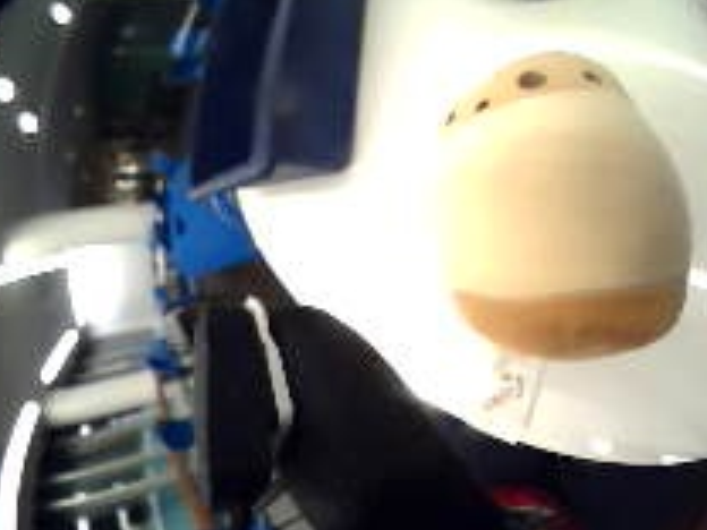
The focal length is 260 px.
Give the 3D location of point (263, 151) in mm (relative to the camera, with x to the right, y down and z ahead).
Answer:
(-60, -79, 165)

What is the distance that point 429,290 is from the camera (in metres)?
0.211

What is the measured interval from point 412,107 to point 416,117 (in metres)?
0.010

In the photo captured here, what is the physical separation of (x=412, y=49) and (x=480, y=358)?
0.261 metres

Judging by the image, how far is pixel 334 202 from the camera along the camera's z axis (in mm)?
268

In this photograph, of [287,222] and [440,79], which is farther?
[287,222]

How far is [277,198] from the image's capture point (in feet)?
1.093

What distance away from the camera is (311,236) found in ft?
0.981

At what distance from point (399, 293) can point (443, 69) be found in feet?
0.627

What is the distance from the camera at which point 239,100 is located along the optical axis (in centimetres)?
31.4

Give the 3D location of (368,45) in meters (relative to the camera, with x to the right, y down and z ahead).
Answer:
(0.021, -0.217, 0.214)

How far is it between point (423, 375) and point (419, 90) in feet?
0.798

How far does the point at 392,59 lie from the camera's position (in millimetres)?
202

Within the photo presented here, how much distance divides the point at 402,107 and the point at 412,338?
19.9 cm

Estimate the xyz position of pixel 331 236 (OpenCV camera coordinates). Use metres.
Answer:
(-0.023, -0.031, 0.277)

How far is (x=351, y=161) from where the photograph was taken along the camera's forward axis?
248 mm

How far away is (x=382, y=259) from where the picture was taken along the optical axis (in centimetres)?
23.8

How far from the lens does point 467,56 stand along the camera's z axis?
16.1 cm

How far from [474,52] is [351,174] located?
0.152 metres

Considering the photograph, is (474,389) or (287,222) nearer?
(474,389)

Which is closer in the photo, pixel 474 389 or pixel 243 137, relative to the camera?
pixel 474 389
